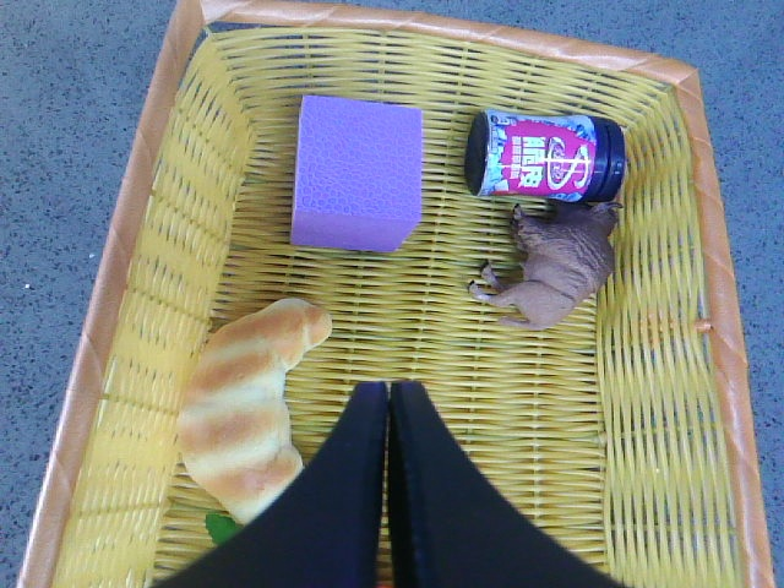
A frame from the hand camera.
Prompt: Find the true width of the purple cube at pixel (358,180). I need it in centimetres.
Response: approx. 6.0 cm

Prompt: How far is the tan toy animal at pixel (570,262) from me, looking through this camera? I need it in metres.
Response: approx. 0.322 m

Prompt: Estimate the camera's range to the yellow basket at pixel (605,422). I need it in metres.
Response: approx. 0.325 m

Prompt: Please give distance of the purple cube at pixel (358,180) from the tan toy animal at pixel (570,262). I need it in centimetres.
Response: approx. 12.3 cm

